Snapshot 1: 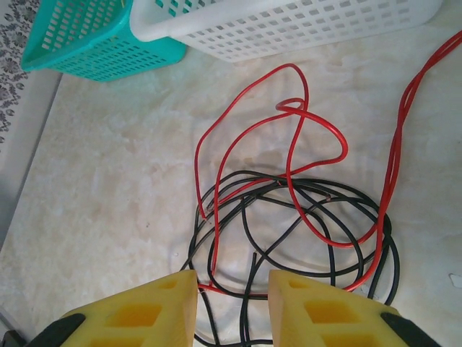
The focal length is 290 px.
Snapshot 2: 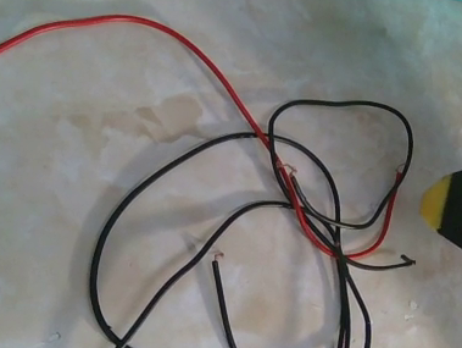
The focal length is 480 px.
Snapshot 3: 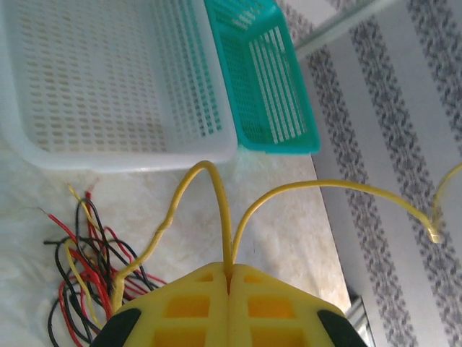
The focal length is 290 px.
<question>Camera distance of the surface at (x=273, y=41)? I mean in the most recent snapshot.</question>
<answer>~0.638 m.</answer>
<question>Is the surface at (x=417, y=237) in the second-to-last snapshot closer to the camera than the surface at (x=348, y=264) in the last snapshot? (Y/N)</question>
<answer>Y.</answer>
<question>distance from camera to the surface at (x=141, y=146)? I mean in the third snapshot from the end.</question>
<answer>~0.370 m.</answer>
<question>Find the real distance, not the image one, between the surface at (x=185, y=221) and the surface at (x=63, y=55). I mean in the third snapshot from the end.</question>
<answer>~0.239 m.</answer>
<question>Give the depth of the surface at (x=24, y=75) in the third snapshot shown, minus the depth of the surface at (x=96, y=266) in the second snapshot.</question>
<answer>0.096 m.</answer>
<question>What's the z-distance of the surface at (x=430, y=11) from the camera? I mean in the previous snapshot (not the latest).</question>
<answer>~0.450 m.</answer>
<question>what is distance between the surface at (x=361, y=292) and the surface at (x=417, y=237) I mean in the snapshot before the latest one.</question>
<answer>~0.077 m.</answer>
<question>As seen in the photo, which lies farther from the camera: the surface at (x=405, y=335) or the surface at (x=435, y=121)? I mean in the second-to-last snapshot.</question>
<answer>The surface at (x=435, y=121).</answer>
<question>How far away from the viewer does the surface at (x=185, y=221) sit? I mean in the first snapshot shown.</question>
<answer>~0.295 m.</answer>
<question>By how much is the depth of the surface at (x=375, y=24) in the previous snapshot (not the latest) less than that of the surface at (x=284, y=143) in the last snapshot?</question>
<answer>0.224 m.</answer>
